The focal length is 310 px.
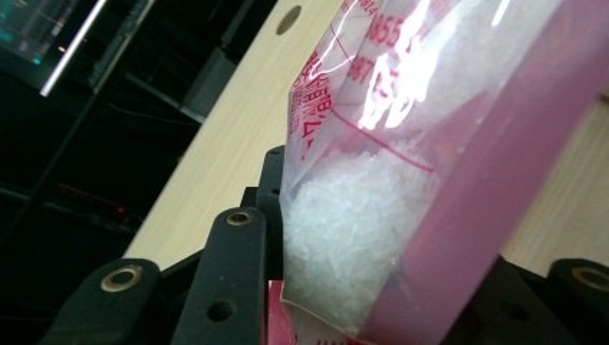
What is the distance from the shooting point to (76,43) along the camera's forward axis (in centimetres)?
115.0

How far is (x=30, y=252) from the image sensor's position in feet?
3.635

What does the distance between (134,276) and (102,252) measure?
4.825ft

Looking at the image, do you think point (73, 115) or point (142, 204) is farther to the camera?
point (142, 204)

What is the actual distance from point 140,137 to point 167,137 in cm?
14.6

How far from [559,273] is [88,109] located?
112.6 cm

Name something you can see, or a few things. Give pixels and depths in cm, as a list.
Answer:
- crystals (345, 230): 6.6 cm

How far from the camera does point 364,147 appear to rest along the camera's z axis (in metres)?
0.067

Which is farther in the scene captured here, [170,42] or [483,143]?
[170,42]

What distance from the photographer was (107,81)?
3.103ft

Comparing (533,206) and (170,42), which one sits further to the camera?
(170,42)

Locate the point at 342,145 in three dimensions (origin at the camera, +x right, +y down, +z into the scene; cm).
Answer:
(0.9, -0.6, 7.1)

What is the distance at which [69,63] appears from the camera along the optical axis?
1.172 meters

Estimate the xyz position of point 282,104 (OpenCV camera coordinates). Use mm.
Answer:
(-22, -74, 341)

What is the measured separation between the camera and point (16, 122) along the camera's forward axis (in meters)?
1.193

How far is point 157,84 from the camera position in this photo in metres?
1.487

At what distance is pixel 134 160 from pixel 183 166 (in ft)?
4.538

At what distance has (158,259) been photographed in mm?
388
